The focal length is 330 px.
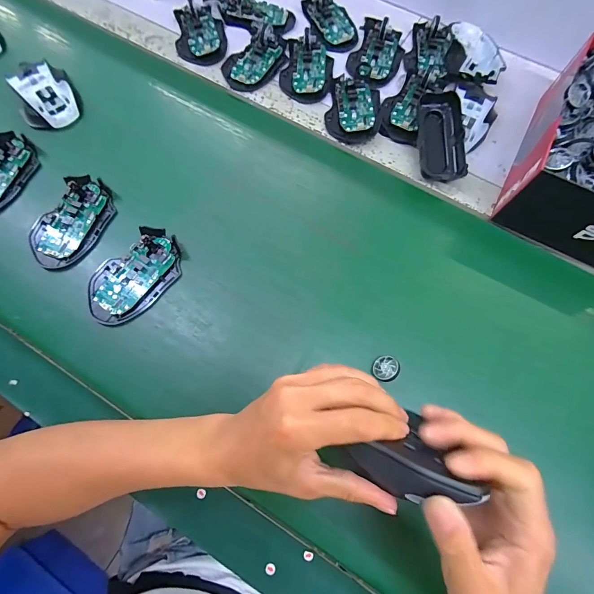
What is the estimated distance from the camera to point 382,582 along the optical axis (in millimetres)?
288

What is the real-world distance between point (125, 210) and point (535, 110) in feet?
1.851

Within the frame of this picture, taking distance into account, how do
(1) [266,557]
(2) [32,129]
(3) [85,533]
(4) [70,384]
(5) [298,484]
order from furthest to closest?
(3) [85,533], (2) [32,129], (4) [70,384], (1) [266,557], (5) [298,484]

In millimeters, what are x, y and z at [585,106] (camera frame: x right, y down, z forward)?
(315, -208, 358)

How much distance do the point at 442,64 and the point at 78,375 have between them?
2.054 ft

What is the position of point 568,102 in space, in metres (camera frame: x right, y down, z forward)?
(0.294, -0.210, 0.354)

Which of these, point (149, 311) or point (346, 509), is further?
point (149, 311)

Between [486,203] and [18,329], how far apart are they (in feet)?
1.833

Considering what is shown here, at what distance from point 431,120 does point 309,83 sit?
17.4 centimetres

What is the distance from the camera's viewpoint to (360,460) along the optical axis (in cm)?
21.0

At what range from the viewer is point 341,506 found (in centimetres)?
31.2

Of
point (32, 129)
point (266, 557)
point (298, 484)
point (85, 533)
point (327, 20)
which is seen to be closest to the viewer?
point (298, 484)

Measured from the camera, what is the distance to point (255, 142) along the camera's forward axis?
1.443 feet

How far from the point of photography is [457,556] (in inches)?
7.24

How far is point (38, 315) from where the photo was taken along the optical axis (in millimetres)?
354

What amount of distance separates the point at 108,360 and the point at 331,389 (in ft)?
0.825

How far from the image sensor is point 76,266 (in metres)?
0.374

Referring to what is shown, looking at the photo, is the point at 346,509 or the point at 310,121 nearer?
the point at 346,509

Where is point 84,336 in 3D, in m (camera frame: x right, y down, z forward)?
(-0.224, 0.042, 0.345)

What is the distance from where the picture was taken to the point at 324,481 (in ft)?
0.710

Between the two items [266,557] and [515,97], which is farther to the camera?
[515,97]

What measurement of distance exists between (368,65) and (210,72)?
22.7 centimetres

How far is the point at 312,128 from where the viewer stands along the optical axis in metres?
0.446
